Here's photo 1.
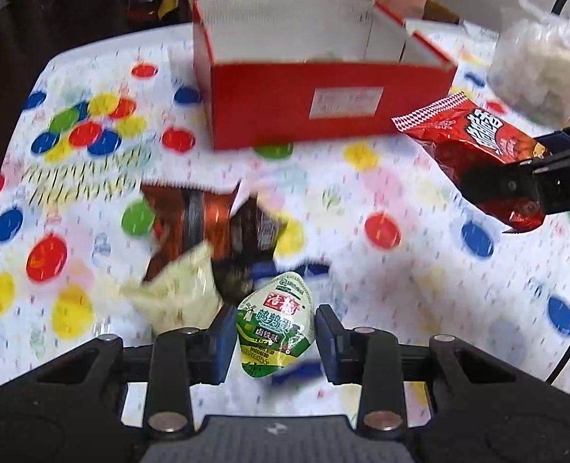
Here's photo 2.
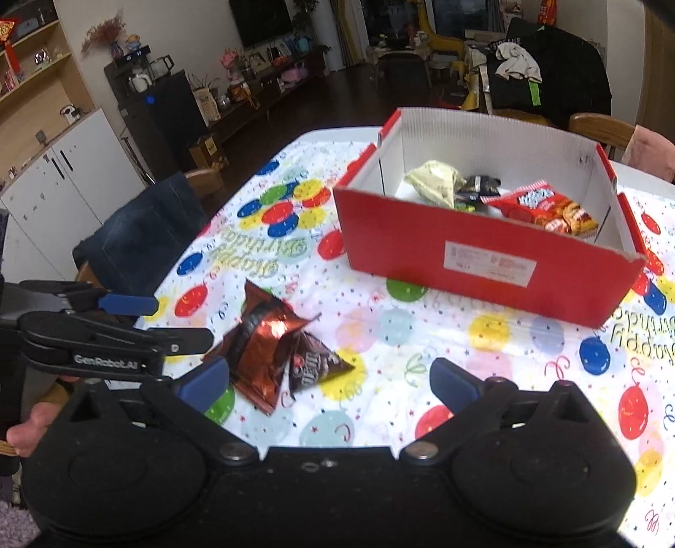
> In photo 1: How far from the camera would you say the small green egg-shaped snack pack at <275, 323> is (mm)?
~147 millimeters
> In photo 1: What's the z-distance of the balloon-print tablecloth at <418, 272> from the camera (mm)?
~314 millimeters
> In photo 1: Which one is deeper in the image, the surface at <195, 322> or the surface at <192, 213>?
The surface at <192, 213>
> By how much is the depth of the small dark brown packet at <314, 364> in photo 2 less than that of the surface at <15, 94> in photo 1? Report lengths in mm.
1375 millimeters
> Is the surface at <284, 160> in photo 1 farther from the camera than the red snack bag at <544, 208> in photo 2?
Yes
